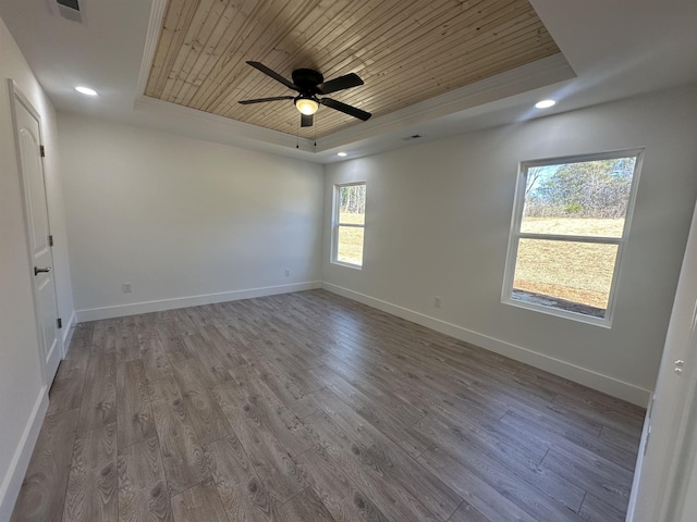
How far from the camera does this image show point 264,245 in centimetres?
494

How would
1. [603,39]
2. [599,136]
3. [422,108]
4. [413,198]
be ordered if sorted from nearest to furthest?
[603,39] → [599,136] → [422,108] → [413,198]

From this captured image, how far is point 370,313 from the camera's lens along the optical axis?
14.2ft

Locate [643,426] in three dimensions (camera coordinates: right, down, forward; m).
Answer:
(2.15, 1.21, 2.06)

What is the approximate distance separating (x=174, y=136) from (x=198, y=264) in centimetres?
183

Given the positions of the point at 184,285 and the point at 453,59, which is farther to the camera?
the point at 184,285

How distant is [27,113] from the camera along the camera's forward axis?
6.61 ft

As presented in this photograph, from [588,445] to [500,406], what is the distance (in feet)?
1.78

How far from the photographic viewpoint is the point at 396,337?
3.47 meters

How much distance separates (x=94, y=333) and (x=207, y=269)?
1542 millimetres

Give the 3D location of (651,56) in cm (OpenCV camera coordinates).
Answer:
(188, -128, 176)

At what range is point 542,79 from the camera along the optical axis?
7.16 ft

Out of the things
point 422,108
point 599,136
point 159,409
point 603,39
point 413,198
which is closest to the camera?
point 603,39

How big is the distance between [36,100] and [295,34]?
2.18m

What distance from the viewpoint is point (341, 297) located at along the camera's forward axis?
518 cm

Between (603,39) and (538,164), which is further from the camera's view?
(538,164)

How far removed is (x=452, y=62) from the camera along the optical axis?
2.28 m

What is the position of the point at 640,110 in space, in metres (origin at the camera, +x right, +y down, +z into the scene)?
(2.32, -1.20, 2.25)

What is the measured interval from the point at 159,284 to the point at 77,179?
155 centimetres

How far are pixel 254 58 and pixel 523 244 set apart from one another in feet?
10.2

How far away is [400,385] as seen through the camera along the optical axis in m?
2.48

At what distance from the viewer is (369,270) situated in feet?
15.4

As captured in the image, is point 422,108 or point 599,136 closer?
point 599,136
